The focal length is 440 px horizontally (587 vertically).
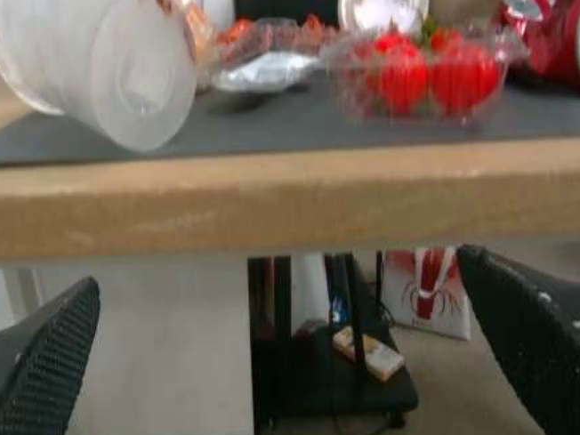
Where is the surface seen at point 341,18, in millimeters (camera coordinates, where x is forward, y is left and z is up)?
(455, -51, 151)

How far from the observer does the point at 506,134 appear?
0.709 feet

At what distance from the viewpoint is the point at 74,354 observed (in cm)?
9.9

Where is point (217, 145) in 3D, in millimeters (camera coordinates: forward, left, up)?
(212, 36, 26)

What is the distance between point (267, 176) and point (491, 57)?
0.12 metres

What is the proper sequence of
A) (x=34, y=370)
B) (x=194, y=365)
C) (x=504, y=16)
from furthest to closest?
(x=194, y=365)
(x=504, y=16)
(x=34, y=370)

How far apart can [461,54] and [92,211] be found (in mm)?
184

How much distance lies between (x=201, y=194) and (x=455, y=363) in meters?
1.35

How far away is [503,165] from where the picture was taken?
0.18m

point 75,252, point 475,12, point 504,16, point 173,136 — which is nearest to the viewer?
point 75,252

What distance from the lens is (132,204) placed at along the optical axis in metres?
0.17

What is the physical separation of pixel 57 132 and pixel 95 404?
2.778 ft

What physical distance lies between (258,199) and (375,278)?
4.911 ft

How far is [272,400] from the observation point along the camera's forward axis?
108.8 centimetres

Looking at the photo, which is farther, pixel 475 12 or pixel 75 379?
pixel 475 12

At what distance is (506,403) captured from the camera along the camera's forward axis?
1.24 meters

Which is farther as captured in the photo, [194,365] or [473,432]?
[473,432]

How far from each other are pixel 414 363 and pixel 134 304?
0.87 metres

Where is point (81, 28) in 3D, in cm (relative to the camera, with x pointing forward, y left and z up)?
(18.5, 9.2, 6.3)

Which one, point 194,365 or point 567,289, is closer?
point 567,289

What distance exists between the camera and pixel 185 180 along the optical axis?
17.4 cm

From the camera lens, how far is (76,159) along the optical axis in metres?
0.20

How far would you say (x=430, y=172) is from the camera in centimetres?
17.8
